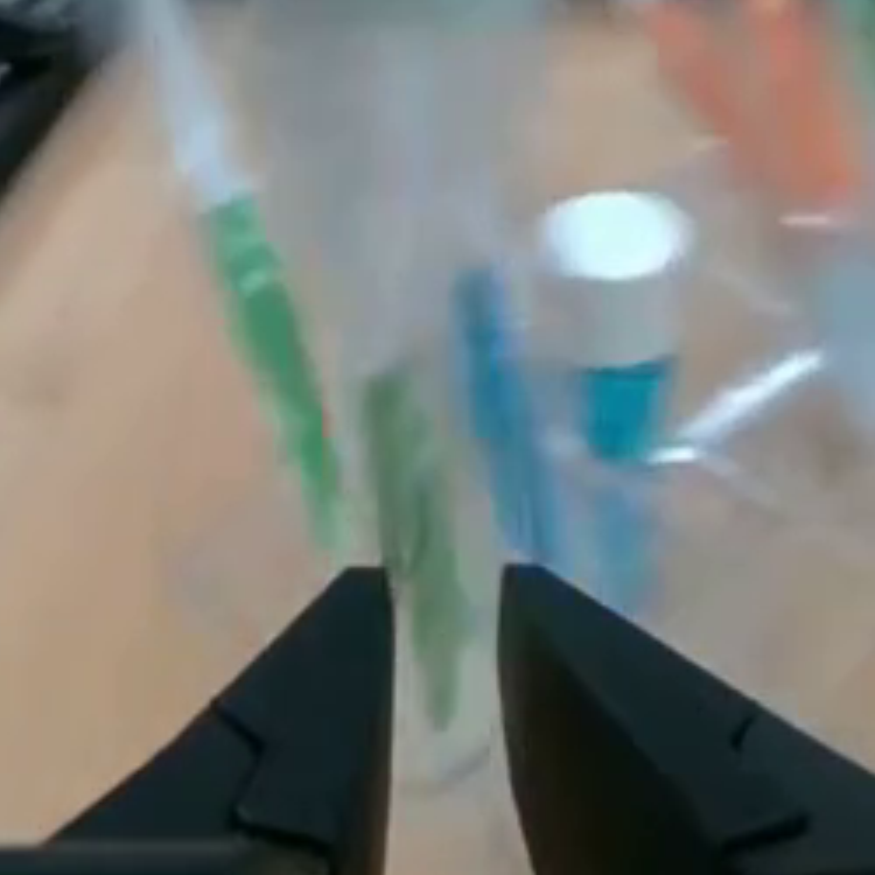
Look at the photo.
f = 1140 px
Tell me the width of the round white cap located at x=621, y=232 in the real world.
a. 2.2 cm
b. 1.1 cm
a
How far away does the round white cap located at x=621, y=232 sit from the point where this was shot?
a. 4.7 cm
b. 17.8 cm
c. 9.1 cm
b
